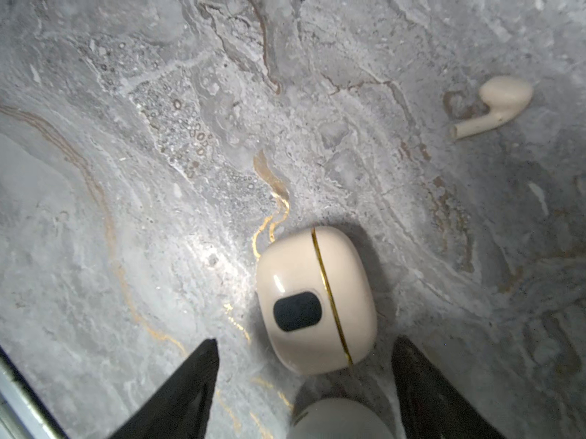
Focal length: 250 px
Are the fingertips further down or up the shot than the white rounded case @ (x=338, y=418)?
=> Up
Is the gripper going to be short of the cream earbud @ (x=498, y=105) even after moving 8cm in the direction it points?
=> Nope
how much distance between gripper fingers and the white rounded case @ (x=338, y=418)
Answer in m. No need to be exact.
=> Roughly 0.03m
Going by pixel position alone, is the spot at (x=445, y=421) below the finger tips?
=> Yep
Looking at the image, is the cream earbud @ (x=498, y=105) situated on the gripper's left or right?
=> Right
